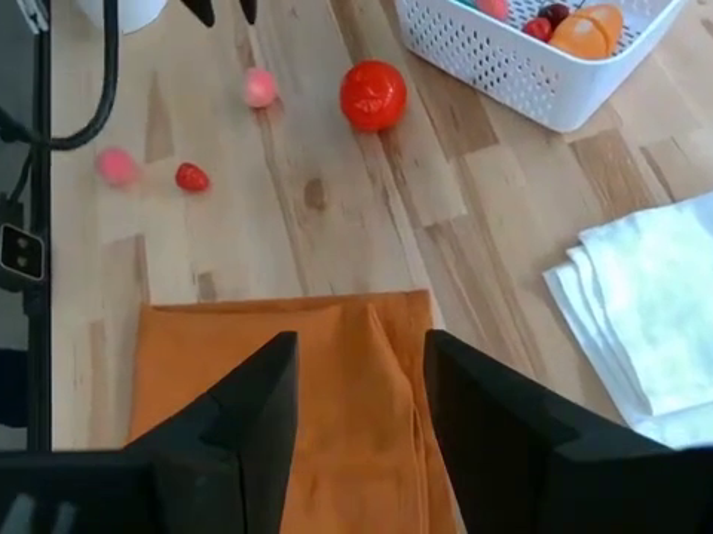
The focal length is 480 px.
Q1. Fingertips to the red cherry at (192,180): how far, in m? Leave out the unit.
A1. 0.344

